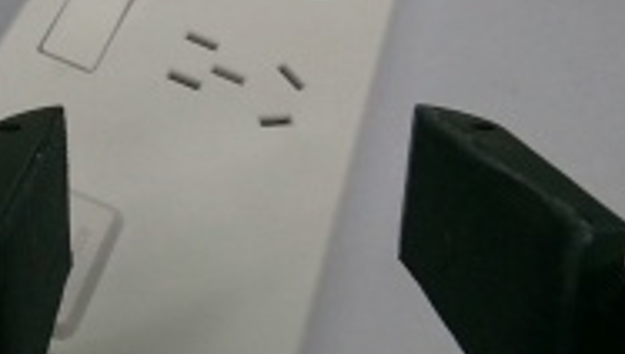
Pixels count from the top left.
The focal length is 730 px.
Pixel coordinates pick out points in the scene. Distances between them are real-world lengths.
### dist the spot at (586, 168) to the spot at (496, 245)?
149 mm.

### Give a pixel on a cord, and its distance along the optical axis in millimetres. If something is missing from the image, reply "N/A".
N/A

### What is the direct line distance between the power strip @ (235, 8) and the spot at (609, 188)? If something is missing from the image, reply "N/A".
124 mm.

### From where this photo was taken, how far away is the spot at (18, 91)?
150 mm.

